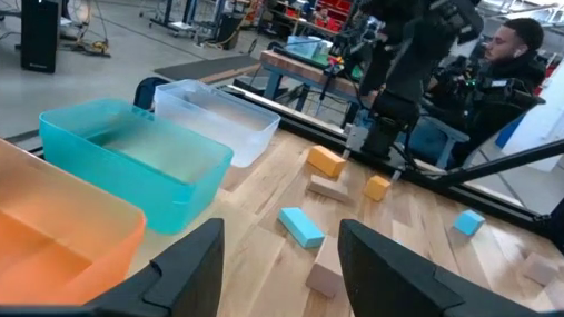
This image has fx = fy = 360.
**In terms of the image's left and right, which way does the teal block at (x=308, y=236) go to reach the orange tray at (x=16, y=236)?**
Left

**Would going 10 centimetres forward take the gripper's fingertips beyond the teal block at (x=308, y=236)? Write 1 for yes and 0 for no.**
0

